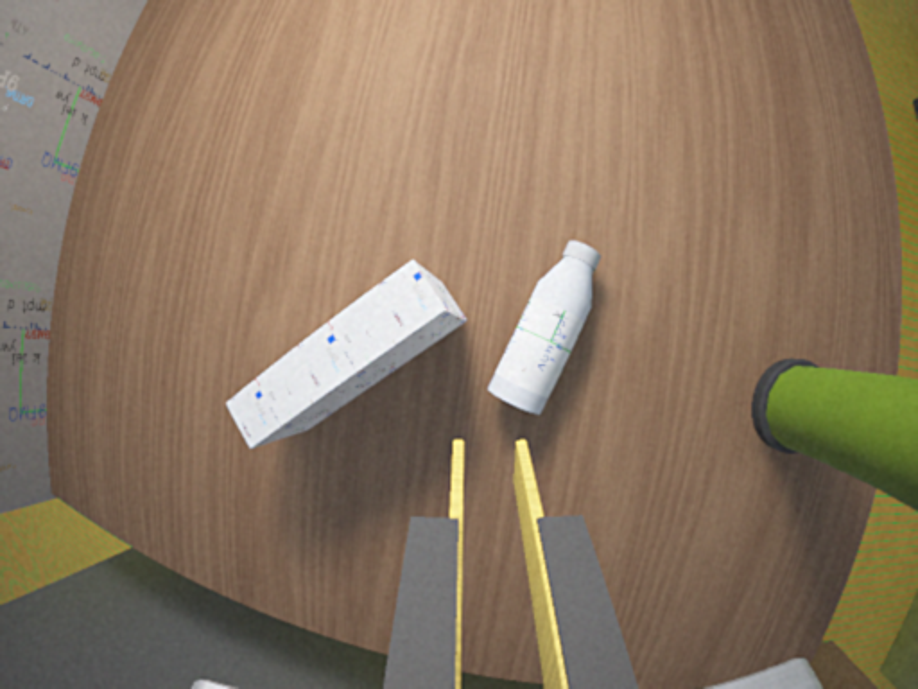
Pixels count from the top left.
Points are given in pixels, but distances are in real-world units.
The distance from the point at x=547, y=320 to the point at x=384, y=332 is 13 centimeters.
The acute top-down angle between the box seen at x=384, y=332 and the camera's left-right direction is 34°.
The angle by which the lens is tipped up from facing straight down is 9°.
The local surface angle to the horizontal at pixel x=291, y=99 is 0°.
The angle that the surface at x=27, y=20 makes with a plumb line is 0°.
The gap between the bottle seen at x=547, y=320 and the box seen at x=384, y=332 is 4 centimeters.
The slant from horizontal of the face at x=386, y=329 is 0°.
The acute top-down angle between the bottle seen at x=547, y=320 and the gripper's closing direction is 65°.
